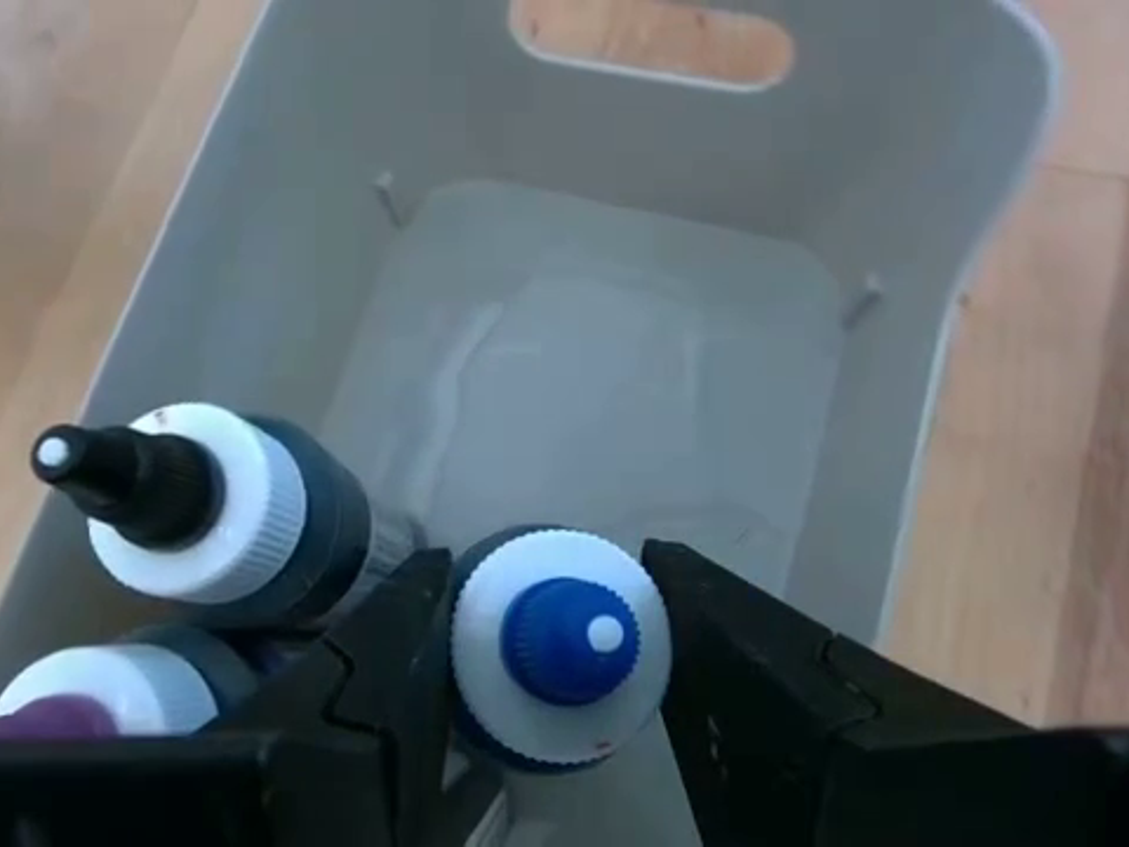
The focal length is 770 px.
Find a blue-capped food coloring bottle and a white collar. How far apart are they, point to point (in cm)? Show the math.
Blue-capped food coloring bottle: at (565, 641), depth ≈ 8.2 cm
White collar: at (490, 683), depth ≈ 8.8 cm
Difference in the image plane ≈ 1.0 cm
Depth difference = 8.8 - 8.2 = 0.6 cm
Straight-line distance = sqrt(difference in the image plane^2 + depth difference^2) = sqrt(1.0^2 + 0.6^2) = 1.2 cm
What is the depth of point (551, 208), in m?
0.213
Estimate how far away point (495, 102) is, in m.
0.187
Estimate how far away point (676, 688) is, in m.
0.090
